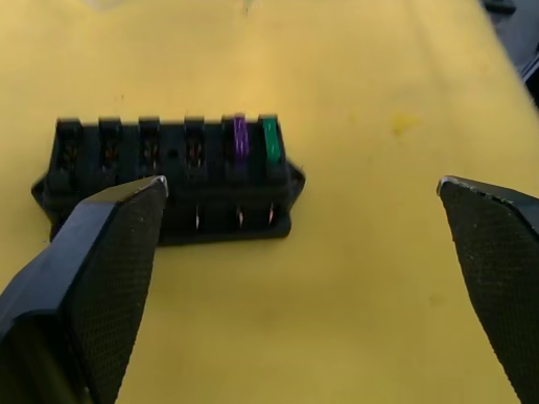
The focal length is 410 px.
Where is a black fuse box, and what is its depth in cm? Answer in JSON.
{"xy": [234, 184], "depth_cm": 15.1}
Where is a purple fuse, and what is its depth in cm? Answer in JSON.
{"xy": [240, 137], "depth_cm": 15.7}
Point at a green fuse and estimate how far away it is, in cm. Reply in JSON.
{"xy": [274, 150], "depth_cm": 15.4}
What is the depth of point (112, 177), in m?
0.148
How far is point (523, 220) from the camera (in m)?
0.071
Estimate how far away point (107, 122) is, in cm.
16.0
